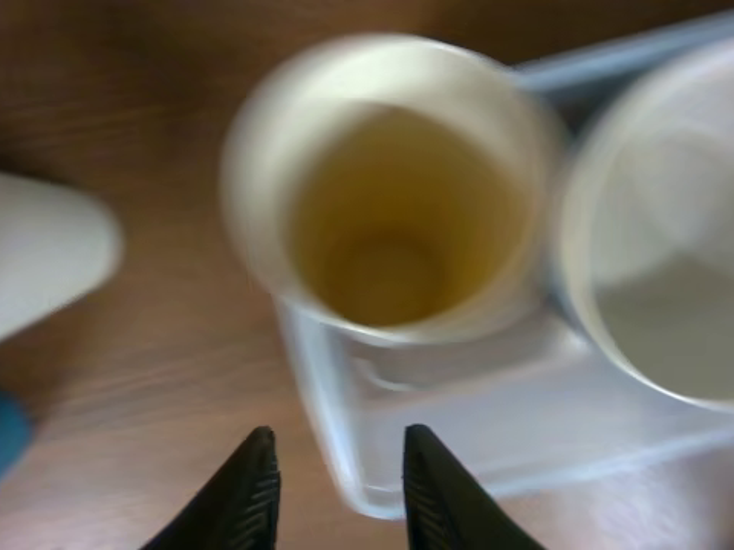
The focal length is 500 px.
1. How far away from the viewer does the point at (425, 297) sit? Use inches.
12.2 inches or so.
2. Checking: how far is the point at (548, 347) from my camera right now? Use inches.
Depth: 13.2 inches.
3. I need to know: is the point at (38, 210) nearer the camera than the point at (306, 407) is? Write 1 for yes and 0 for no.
1
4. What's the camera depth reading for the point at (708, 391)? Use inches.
It's roughly 10.1 inches from the lens.
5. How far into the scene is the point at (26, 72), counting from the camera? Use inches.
Around 11.3 inches.
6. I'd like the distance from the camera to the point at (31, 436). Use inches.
That's 12.5 inches.
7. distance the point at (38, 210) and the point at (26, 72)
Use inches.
I'd say 4.9 inches.
